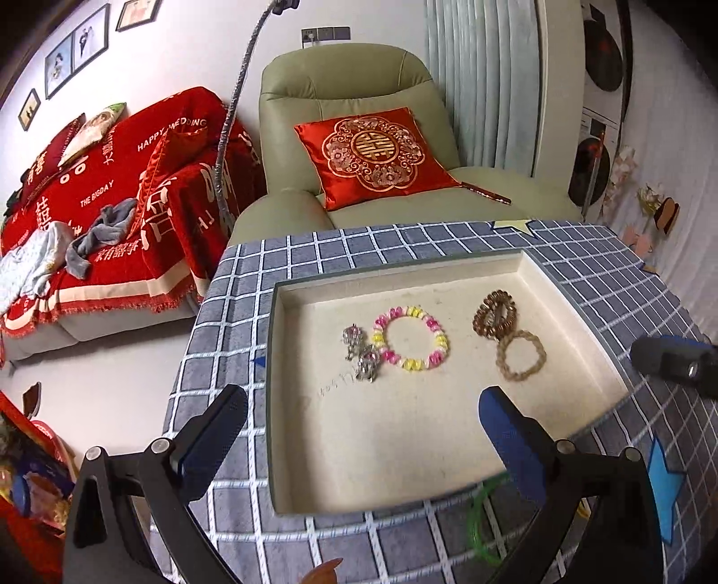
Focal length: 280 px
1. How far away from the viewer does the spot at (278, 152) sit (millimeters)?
837 millimeters.
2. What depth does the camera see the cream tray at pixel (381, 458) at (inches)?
6.7 inches.
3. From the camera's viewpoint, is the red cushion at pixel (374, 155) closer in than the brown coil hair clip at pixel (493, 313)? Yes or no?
No.
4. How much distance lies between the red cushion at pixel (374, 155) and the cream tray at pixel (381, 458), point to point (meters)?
0.782 meters.
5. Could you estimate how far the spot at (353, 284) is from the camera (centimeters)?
28.1 centimeters.
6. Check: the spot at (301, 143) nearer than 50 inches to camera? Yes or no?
Yes.
